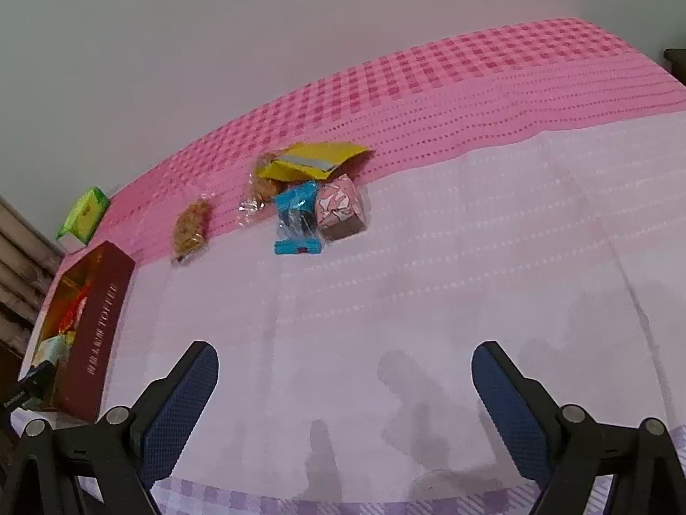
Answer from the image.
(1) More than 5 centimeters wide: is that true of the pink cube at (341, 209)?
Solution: no
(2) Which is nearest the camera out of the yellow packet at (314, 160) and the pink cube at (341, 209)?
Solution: the pink cube
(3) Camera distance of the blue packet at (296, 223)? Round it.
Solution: 26 centimeters
